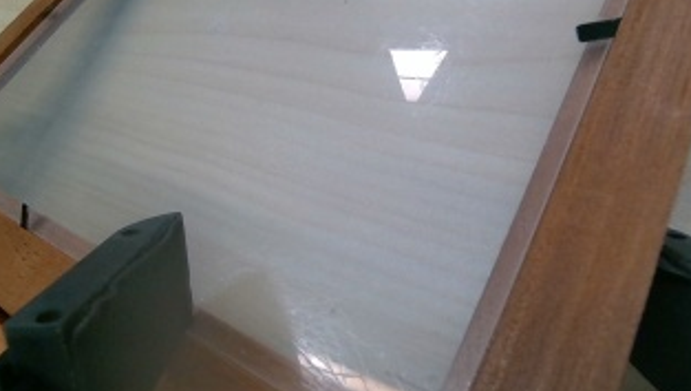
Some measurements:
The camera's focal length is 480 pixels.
Query: Can you tell how far point (190, 383) is from the camera?
1. 4.1 cm
2. 8.9 cm
3. 6.0 cm
4. 2.7 cm
Result: 2
Query: Which sits in front relative to the camera, point (583, 383) or point (193, 272)?
1. point (583, 383)
2. point (193, 272)
Result: 1
Query: how far away is point (394, 166) from point (190, 383)
1. 2.8 cm
2. 8.2 cm
3. 4.8 cm
4. 1.6 cm
Result: 2
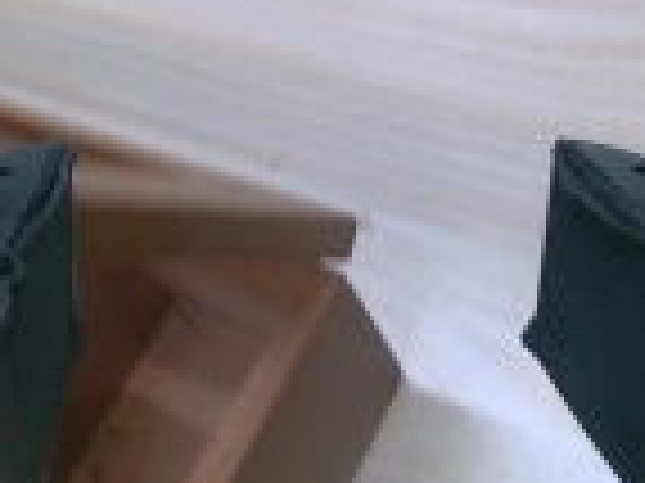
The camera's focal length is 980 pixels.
Query: Can you tell how far point (254, 88) is from the camera?
1. 28.6 cm
2. 19.6 cm
3. 41.8 cm
Result: 1
Query: Which sits in front relative to the camera, point (484, 331) or point (457, 60)?
1. point (457, 60)
2. point (484, 331)
Result: 2
Query: how far away is point (484, 331) from point (56, 92)
1. 23.4 cm
2. 16.4 cm
3. 8.0 cm
4. 11.4 cm
Result: 2
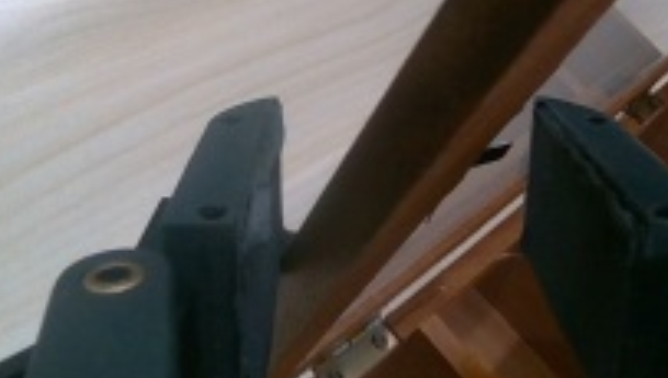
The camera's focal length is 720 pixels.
Query: Can you tell how far point (218, 300) is from the camera?
1. 15.7 cm
2. 7.4 cm
Result: 2
Query: Which sits in front relative to the camera, point (255, 287) or point (113, 142)?
1. point (113, 142)
2. point (255, 287)
Result: 2
Query: how far away is point (116, 290) from point (330, 136)
1. 5.6 cm
2. 46.1 cm
3. 22.8 cm
4. 11.2 cm
Result: 3
